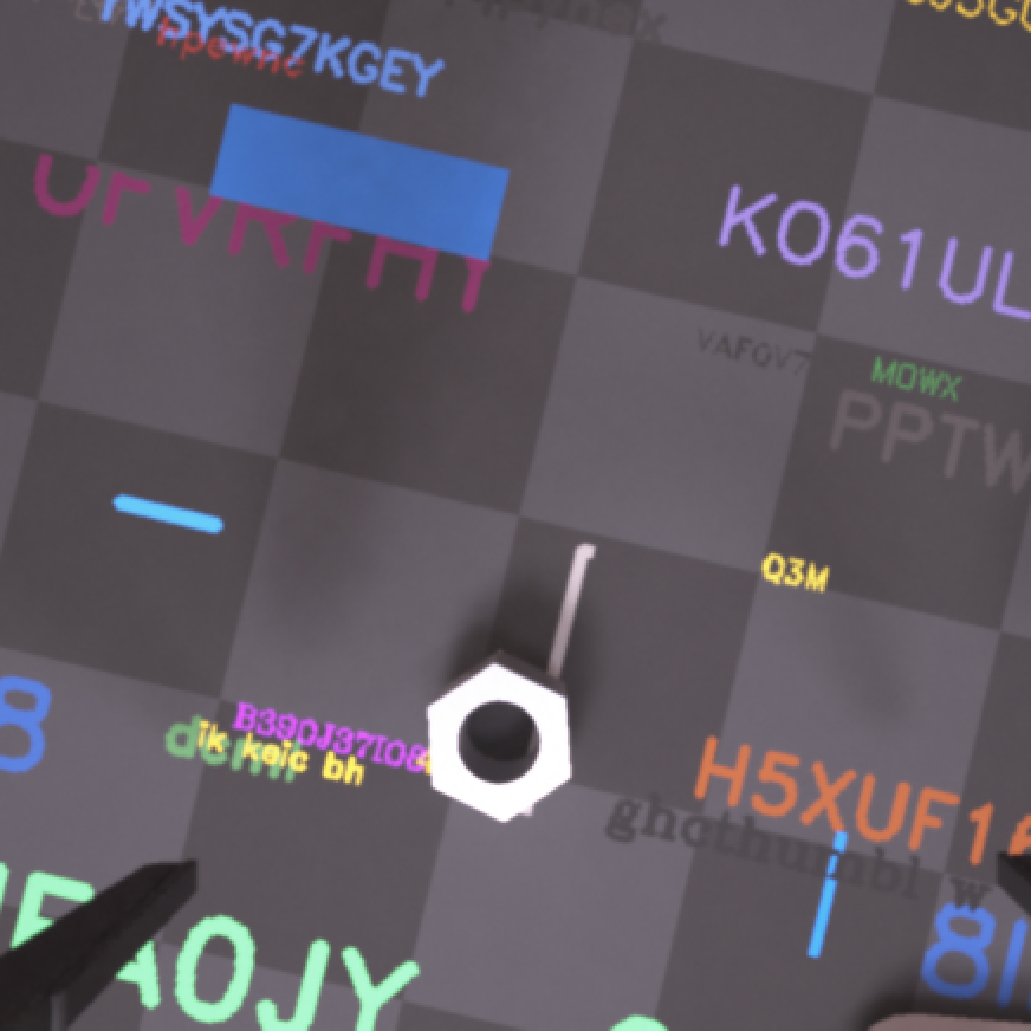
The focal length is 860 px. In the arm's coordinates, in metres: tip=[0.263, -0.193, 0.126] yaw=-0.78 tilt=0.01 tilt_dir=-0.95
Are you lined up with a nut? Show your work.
Nut: pixel (476, 767)
Where the gripper would land: (591, 790)
Gap right in the image ≈ -0.017 m
Gap up in the image ≈ 0.006 m
Image right, in the arm's axes = (cos(yaw), sin(yaw)) = (cos(-0.78), sin(-0.78)) = (0.711, -0.703)
Image up, in the arm's axes = (-sin(yaw), cos(yaw)) = (0.703, 0.711)
Move = gap right × image right + gap up × image up = -0.017 × (0.711, -0.703) + 0.006 × (0.703, 0.711) = (-0.008, 0.016) m
Goal = tip + move = (0.263, -0.193) + (-0.008, 0.016) = (0.255, -0.177) m
Distance to move = √((-0.008)² + 0.016²) = 0.018 m
Lined up (within 0.02 m)? 0.018 < 0.02, so yes
